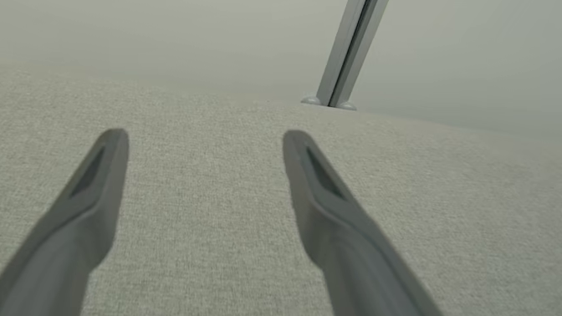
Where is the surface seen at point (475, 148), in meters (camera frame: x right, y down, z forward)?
(0.201, -0.012, 0.462)

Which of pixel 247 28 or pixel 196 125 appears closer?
pixel 196 125

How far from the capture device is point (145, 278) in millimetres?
219

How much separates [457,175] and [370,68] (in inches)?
16.18

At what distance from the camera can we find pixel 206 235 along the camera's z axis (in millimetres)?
253

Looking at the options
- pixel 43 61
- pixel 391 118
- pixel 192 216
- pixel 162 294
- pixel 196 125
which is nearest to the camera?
pixel 162 294

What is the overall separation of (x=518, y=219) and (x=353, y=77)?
1.502 ft

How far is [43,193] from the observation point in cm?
24.5

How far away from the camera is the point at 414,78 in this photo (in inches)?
30.89

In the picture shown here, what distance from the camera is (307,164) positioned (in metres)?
0.091

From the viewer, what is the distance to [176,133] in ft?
1.116

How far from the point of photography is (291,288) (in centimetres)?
24.0

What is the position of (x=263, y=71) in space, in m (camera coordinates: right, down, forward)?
(-0.030, -0.157, 0.733)

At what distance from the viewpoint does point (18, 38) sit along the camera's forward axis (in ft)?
2.059

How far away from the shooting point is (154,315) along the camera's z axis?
204mm

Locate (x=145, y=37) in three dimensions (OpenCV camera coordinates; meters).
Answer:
(-0.230, -0.207, 0.662)

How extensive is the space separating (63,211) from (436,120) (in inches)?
33.28

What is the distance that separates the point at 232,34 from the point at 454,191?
0.455 meters

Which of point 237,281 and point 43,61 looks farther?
point 43,61

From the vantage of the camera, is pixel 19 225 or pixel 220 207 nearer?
pixel 19 225

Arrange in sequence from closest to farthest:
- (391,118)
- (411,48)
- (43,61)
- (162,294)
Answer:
(162,294), (391,118), (43,61), (411,48)

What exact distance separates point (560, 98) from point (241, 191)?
0.805 meters

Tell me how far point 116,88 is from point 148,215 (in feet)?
0.650
